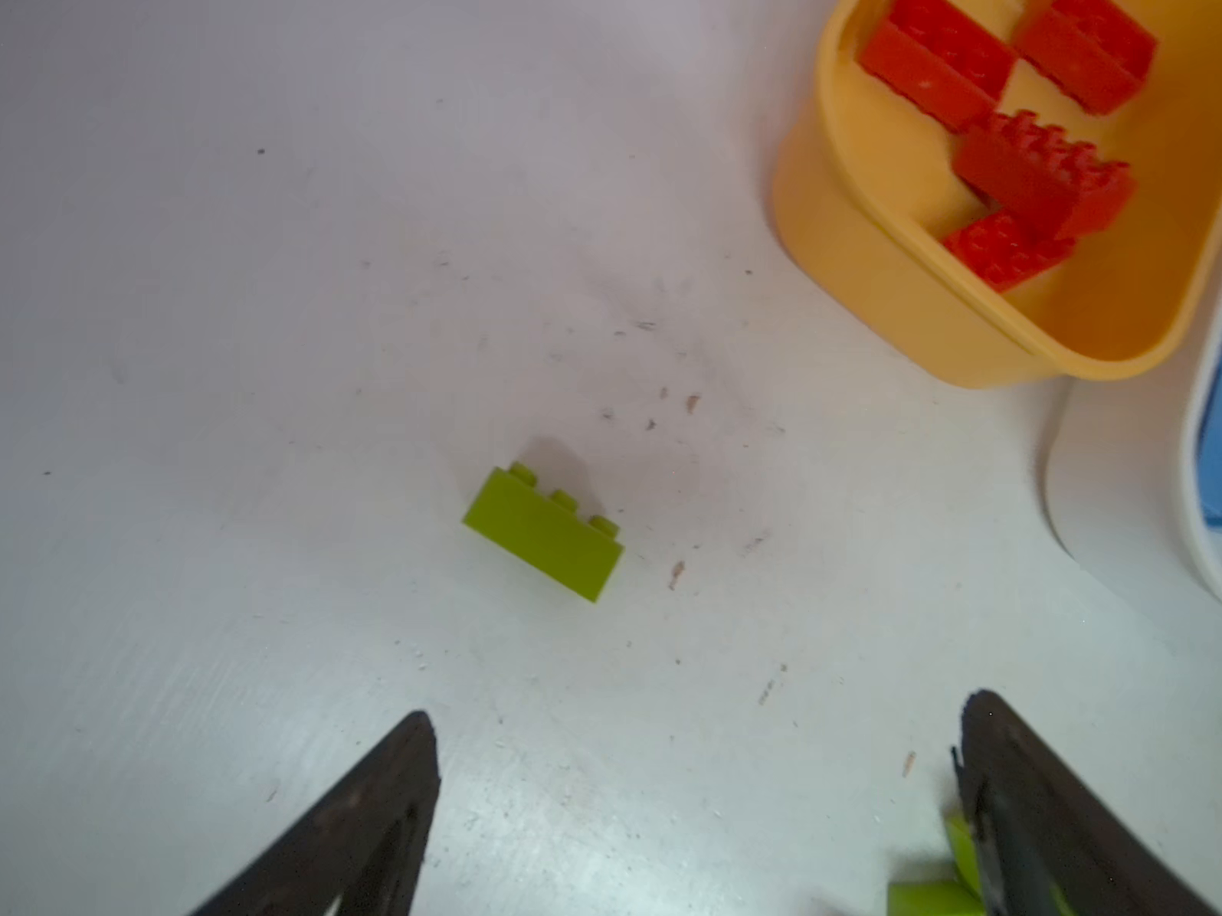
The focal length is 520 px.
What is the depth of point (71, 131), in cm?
17.5
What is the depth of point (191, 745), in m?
0.16
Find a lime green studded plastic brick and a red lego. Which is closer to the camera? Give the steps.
Lime green studded plastic brick: pixel (525, 521), depth ≈ 16.1 cm
Red lego: pixel (934, 55), depth ≈ 22.5 cm
Comparison: 16.1 < 22.5
Closer: lime green studded plastic brick
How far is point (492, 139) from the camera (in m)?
0.21
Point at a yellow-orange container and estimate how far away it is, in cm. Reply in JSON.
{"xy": [873, 199], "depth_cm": 16.2}
